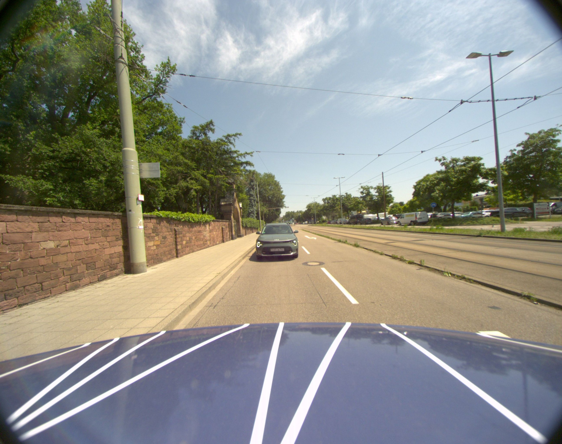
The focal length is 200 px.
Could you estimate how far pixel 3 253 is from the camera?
3608 mm

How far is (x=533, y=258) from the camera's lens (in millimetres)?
6479

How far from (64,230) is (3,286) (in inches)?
57.5

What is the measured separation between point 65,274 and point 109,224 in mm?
1704

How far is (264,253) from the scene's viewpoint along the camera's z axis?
780 cm

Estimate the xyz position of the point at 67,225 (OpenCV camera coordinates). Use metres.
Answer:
(-5.12, 0.03, 4.70)

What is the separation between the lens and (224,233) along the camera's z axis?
16.8 meters

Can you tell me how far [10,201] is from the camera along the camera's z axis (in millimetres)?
17101

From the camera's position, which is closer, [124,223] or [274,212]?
[124,223]

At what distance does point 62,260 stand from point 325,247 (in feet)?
37.3

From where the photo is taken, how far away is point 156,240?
792cm

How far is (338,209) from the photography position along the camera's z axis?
7411 cm

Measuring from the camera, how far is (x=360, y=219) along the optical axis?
165 feet

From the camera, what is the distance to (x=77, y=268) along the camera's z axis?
4868 mm

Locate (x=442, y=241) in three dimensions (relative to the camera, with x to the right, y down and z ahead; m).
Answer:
(9.32, 1.02, 11.44)

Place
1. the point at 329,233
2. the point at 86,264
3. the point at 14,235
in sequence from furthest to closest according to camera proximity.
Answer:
the point at 329,233 → the point at 86,264 → the point at 14,235

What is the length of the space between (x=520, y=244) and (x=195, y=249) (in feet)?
52.4

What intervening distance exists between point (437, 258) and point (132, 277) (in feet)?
34.9

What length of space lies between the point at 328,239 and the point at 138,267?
48.3ft

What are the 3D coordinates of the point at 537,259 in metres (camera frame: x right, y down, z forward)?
(8.12, 1.13, 6.27)

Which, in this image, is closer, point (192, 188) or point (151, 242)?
point (151, 242)

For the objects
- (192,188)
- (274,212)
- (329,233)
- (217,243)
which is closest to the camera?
(217,243)

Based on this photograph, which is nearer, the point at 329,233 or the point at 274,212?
the point at 329,233
